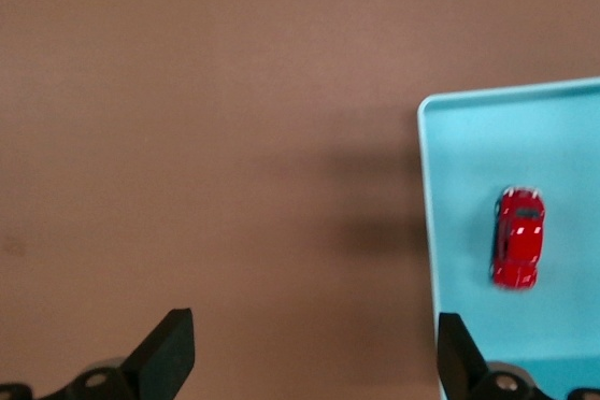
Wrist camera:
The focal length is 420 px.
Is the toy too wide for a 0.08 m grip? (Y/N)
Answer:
N
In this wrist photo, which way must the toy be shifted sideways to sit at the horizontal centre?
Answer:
left
